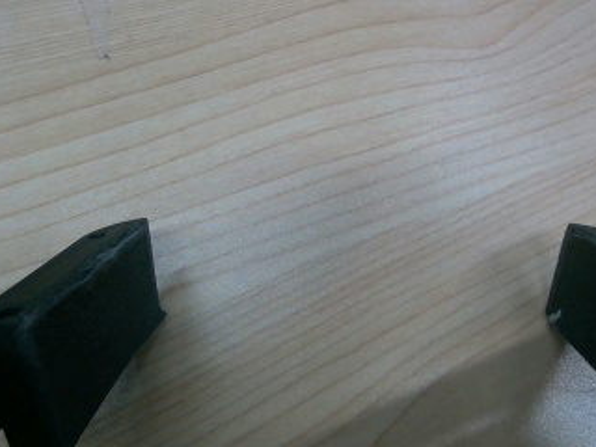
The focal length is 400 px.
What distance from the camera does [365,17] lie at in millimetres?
164

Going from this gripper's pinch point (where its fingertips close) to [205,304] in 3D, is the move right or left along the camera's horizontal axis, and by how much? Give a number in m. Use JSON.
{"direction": "left", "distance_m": 0.044}

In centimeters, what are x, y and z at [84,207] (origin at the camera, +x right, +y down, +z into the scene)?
(-7.0, -0.5, 13.5)

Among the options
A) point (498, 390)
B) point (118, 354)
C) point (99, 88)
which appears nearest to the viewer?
point (118, 354)

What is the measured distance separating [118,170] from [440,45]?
13.3 centimetres

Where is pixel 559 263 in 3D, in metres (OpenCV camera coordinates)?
(0.062, 0.010, 0.093)

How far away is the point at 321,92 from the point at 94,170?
0.085 meters

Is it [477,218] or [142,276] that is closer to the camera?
[142,276]

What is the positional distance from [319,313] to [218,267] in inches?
1.39

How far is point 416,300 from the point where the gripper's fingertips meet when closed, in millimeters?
34

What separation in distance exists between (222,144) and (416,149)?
70 mm

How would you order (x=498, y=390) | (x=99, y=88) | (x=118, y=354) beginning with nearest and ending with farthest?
1. (x=118, y=354)
2. (x=498, y=390)
3. (x=99, y=88)

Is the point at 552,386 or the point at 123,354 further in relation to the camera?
the point at 552,386

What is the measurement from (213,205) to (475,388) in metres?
0.101

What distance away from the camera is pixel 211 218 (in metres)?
0.135

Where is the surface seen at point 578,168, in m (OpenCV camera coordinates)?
(0.105, -0.021, 0.146)

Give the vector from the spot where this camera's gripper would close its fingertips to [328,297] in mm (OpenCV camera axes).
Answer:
(-5, 17, 16)

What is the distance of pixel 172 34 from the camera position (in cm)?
15.9

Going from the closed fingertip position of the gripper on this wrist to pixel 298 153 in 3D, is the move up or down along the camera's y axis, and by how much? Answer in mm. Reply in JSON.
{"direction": "up", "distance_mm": 31}

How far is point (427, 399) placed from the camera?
0.120 m

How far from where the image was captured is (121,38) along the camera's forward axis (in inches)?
6.22

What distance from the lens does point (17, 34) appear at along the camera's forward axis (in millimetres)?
158

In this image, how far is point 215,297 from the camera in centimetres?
12.8

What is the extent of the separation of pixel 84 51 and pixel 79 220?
69 millimetres

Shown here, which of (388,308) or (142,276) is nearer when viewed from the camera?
(142,276)

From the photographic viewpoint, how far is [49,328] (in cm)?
6.4

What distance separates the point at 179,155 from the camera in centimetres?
14.2
